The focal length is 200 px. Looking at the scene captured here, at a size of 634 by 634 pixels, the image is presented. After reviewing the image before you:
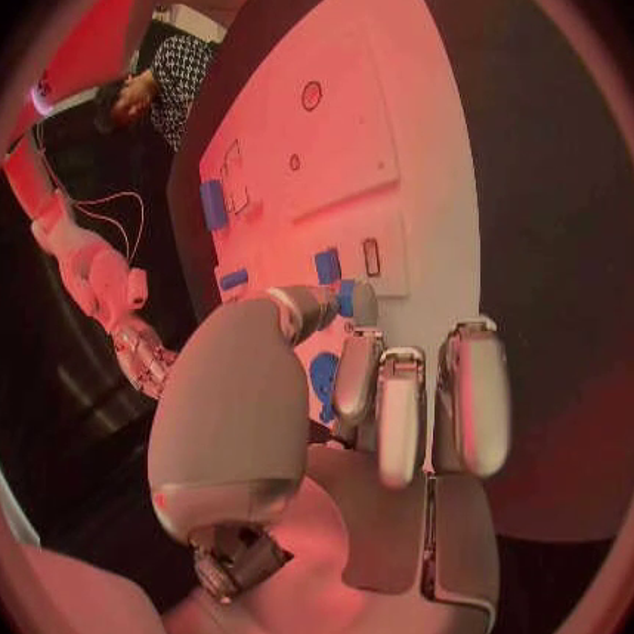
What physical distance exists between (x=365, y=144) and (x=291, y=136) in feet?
0.252

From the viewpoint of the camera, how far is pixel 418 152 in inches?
4.22

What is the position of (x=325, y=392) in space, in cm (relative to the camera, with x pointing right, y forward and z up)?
(0.9, 21.3, -6.6)

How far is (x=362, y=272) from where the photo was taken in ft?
0.507

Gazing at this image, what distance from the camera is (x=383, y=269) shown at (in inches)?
5.67

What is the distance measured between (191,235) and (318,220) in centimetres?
41.3

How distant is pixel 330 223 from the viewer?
6.49 inches

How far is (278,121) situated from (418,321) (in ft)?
0.650

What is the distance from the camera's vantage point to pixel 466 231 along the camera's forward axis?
4.13 inches

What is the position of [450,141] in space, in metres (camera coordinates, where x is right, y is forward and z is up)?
(0.085, 0.093, 0.092)

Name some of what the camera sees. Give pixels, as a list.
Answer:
- small blue cylindrical peg (345, 300)

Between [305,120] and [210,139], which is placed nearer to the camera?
[305,120]

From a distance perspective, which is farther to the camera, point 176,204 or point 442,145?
point 176,204

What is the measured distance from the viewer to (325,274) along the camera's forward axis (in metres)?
0.156

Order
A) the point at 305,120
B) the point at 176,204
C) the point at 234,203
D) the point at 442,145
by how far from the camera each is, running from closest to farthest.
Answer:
1. the point at 442,145
2. the point at 305,120
3. the point at 234,203
4. the point at 176,204

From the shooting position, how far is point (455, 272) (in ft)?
0.381

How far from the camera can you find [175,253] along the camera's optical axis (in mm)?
553

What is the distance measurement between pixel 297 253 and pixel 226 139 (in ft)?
0.623
